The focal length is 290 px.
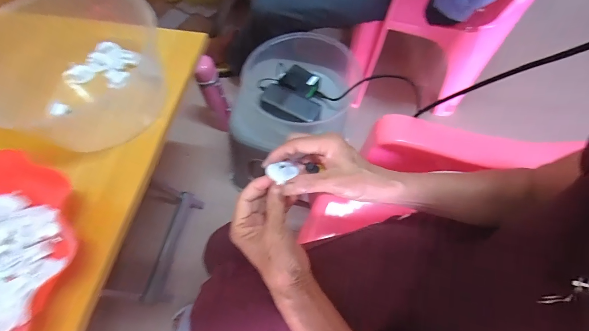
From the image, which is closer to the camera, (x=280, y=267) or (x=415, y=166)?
(x=280, y=267)

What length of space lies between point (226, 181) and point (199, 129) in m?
0.215

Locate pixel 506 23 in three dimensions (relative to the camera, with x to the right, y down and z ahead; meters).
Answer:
(0.547, -0.366, 0.746)

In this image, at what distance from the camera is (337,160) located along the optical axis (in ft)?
0.985

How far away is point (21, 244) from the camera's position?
326 mm

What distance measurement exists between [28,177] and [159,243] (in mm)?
552

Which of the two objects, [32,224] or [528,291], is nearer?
[528,291]

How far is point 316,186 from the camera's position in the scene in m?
0.292

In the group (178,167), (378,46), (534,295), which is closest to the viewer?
(534,295)

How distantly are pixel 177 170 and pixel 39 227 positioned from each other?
0.632 m

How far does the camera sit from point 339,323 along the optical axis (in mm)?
294

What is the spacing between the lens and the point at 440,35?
2.537 feet

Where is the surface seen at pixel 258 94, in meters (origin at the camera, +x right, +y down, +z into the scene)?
(-0.080, -0.156, 0.632)

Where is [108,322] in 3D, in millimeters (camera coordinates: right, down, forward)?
(-515, 436, 803)

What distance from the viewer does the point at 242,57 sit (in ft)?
3.073

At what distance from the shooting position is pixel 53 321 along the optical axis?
12.09 inches

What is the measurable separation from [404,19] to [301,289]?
2.355 ft

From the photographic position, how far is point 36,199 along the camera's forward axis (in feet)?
1.127

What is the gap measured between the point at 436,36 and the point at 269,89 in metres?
0.499

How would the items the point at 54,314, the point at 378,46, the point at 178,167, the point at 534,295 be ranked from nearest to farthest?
the point at 534,295 < the point at 54,314 < the point at 378,46 < the point at 178,167

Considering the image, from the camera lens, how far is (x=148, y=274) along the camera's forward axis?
75.7cm

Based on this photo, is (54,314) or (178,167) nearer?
(54,314)

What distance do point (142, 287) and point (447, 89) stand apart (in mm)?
1052
